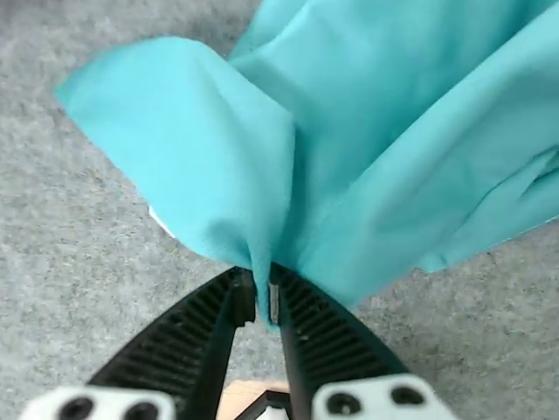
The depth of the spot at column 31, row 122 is 16.2 cm.
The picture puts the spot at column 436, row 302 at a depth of 18.8 cm.
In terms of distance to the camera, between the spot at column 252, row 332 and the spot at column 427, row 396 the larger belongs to the spot at column 252, row 332.
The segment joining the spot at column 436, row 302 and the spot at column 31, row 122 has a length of 19.4 cm.
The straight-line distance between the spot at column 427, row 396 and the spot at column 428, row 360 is 14.3 cm.
